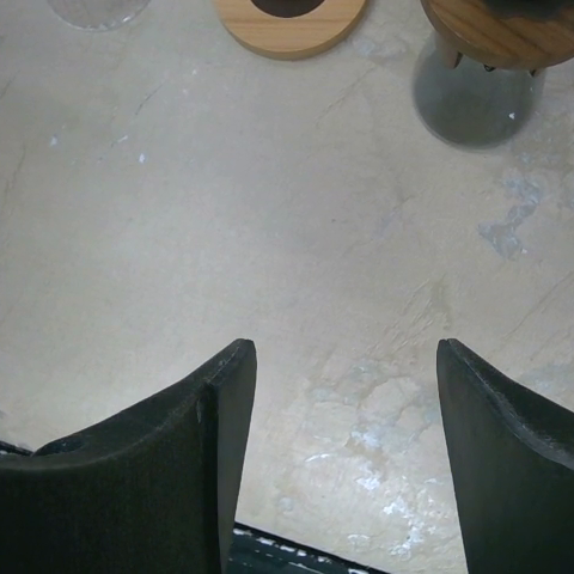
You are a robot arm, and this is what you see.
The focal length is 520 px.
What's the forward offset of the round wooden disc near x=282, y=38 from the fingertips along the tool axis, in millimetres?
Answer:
297 mm
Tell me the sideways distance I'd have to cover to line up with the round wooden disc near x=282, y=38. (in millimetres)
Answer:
Left by 47 mm
